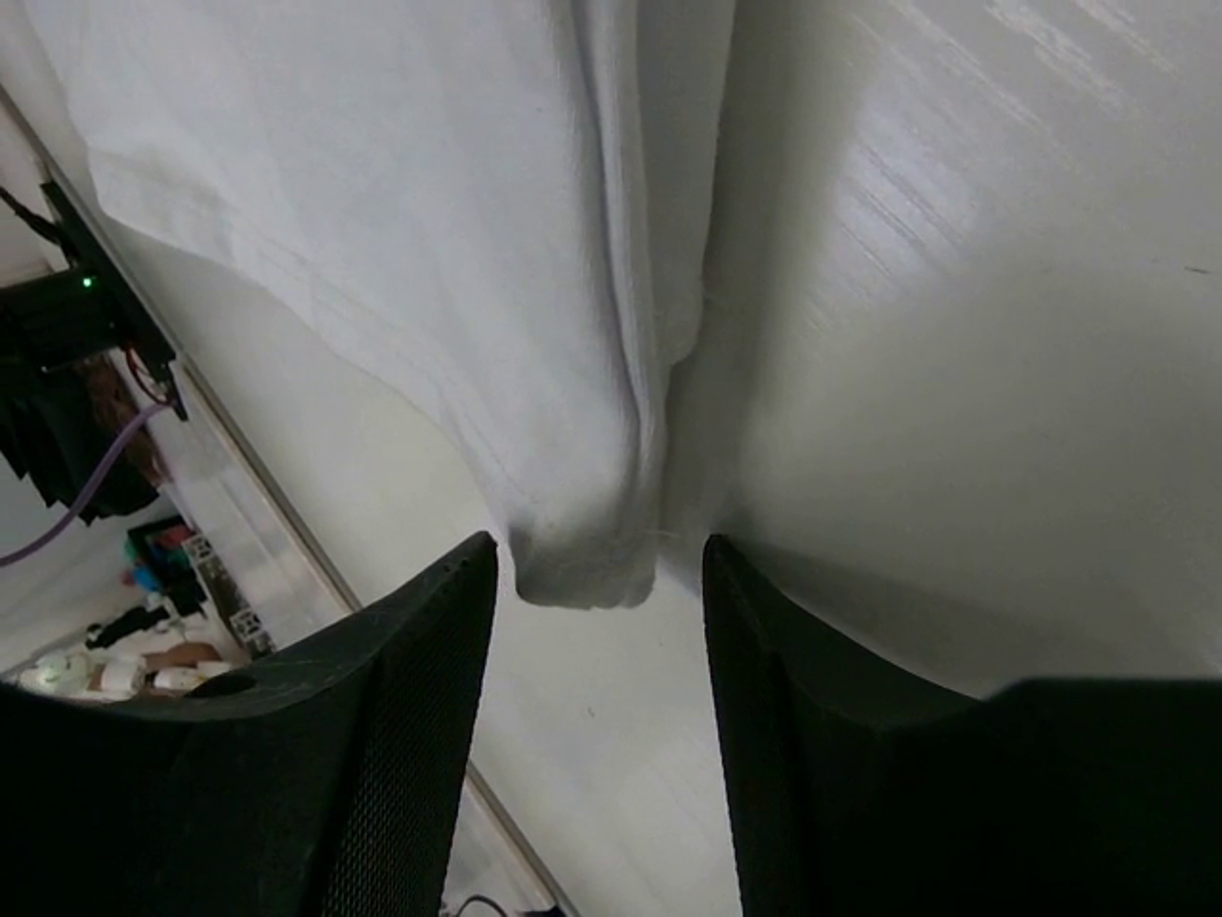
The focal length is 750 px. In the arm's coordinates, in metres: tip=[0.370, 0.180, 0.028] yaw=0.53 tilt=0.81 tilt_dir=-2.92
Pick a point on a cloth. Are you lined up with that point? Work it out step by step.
Cloth: pixel (527, 297)
Where the gripper would land if lowered vertically: (598, 549)
Error right in the picture ≈ -0.015 m
Error up in the picture ≈ 0.050 m
Picture right, in the arm's axes = (cos(yaw), sin(yaw)) = (cos(0.53), sin(0.53)) = (0.863, 0.506)
Picture up, in the arm's axes = (-sin(yaw), cos(yaw)) = (-0.506, 0.863)
Move = error right × picture right + error up × picture up = -0.015 × (0.863, 0.506) + 0.050 × (-0.506, 0.863) = (-0.038, 0.036) m
Goal = tip + move = (0.370, 0.180) + (-0.038, 0.036) = (0.332, 0.216) m
Distance to move = √((-0.038)² + 0.036²) = 0.052 m
Lined up (within 0.02 m)? 0.052 ≥ 0.02, so no
